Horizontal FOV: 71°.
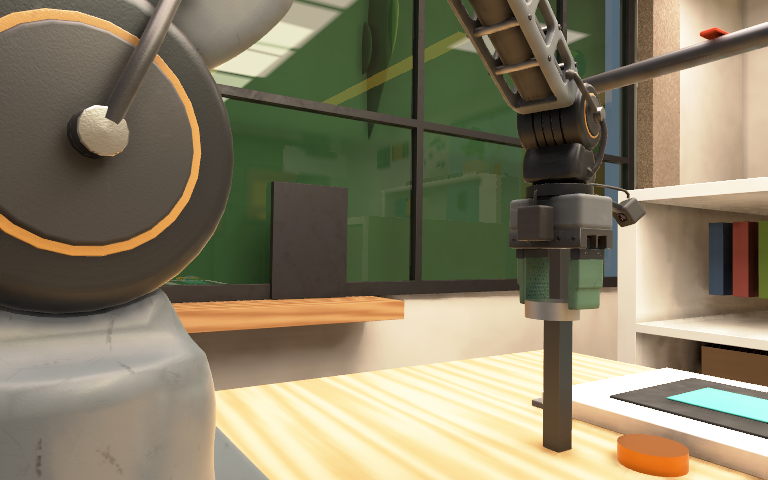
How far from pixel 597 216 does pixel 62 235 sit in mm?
486

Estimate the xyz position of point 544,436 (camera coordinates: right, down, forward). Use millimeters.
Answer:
(204, 249, 677)

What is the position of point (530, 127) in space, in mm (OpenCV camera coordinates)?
(155, -119, 564)

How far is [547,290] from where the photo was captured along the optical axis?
60.4cm

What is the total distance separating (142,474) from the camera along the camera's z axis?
0.552 feet

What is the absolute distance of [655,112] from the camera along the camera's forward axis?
3236 mm

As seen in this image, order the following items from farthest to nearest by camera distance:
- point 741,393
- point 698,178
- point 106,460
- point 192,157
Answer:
point 698,178 → point 741,393 → point 192,157 → point 106,460

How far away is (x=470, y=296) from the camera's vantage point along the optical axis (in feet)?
8.577

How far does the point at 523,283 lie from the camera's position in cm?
58.9

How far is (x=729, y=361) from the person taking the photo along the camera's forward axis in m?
1.823

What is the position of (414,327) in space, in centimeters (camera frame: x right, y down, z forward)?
(13.9, 39.8, 243.0)

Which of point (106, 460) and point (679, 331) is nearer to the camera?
point (106, 460)

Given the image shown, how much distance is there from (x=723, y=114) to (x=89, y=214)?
473.1 centimetres

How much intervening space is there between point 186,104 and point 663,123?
3632 millimetres

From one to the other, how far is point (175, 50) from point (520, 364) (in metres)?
1.124

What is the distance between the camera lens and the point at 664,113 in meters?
3.289

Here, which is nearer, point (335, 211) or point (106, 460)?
point (106, 460)

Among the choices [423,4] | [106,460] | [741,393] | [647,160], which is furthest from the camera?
[647,160]

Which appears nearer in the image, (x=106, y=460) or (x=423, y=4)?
(x=106, y=460)

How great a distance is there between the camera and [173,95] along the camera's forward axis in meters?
0.186

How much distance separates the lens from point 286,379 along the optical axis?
6.866 ft

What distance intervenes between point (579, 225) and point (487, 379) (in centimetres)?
59.4

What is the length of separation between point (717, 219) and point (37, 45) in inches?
94.33
